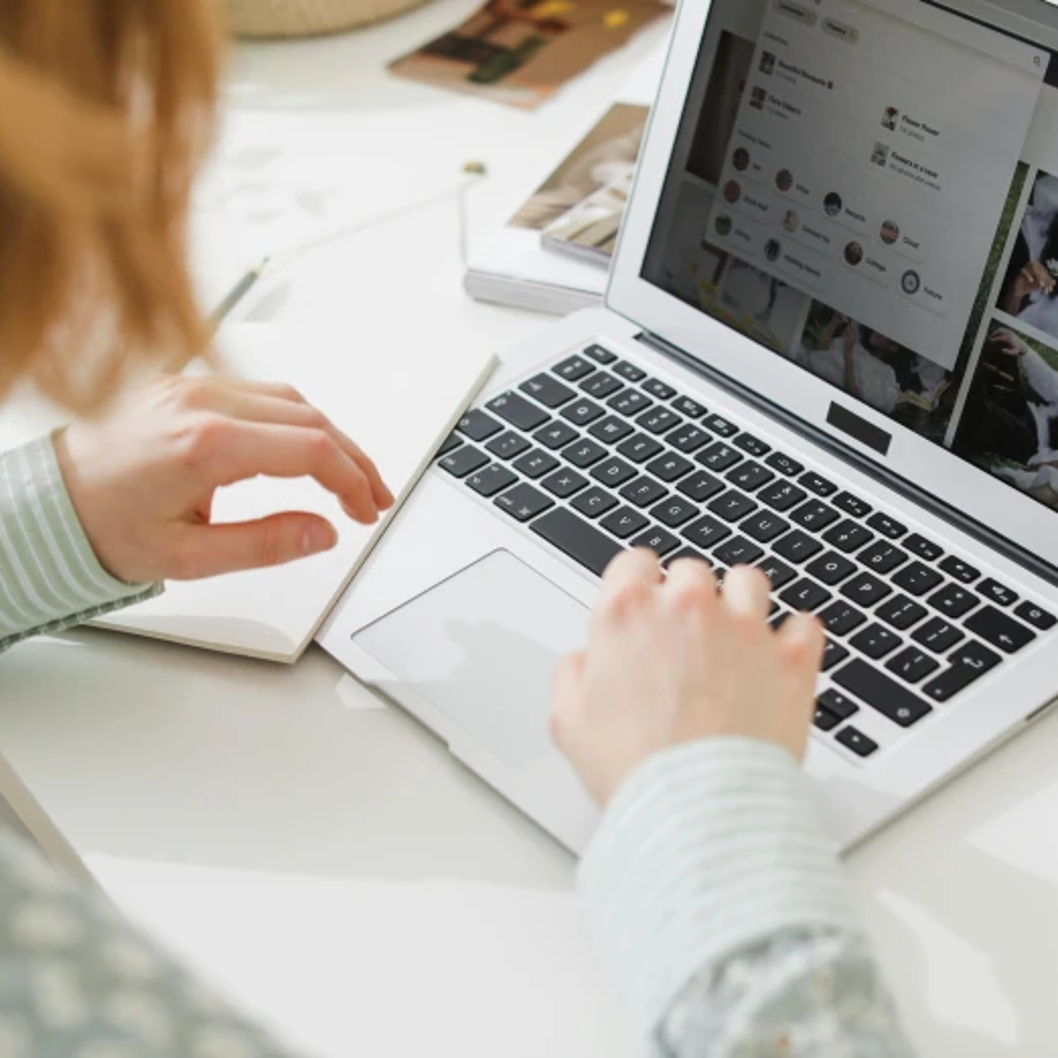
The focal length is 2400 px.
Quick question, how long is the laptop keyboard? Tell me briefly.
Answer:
25.6 cm, roughly.
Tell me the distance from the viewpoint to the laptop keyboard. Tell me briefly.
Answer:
The camera is 108.8 cm from the laptop keyboard.
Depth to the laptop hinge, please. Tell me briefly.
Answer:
I'd estimate 111.8 cm.
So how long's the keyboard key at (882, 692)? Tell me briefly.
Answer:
About 4.1 cm, I think.
